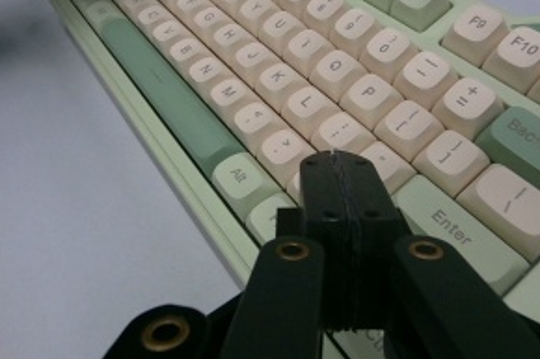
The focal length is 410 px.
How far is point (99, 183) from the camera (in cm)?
19.1
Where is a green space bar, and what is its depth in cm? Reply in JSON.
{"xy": [209, 142], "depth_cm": 15.5}
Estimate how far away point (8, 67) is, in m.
0.256
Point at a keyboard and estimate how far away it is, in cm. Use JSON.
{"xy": [280, 47], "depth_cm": 17.6}
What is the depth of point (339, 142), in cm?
14.0
